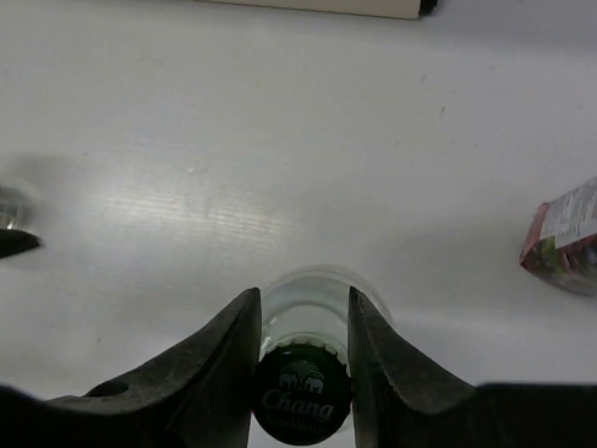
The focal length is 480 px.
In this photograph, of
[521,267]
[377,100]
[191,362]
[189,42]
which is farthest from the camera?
[189,42]

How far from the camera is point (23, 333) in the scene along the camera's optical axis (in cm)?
46.1

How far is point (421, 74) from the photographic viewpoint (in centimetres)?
44.7

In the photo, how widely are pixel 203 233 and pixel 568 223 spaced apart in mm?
303

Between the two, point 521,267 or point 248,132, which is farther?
point 248,132

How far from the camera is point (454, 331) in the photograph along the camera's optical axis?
405mm

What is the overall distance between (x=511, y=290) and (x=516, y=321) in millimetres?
26

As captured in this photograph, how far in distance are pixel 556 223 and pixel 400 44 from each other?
0.22m

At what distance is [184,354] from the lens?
0.09 m

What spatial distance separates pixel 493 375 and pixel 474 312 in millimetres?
54

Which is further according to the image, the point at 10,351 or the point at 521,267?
the point at 10,351

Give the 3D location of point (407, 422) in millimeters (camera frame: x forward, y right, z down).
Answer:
(31, 7, 13)

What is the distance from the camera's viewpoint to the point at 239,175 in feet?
1.50

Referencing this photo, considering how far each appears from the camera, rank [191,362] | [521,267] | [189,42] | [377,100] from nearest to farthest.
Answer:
[191,362] → [521,267] → [377,100] → [189,42]

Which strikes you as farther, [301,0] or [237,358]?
[301,0]

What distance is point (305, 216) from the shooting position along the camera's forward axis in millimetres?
441

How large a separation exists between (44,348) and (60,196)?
0.14 metres

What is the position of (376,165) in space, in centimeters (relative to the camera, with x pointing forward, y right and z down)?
(43.9, 7.1, -5.3)

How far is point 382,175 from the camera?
1.433 ft

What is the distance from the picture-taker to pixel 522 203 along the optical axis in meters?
0.41

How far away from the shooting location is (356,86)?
45.4 cm

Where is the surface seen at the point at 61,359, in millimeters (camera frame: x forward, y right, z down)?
(451, -220, 126)

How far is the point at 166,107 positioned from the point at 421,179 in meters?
0.25
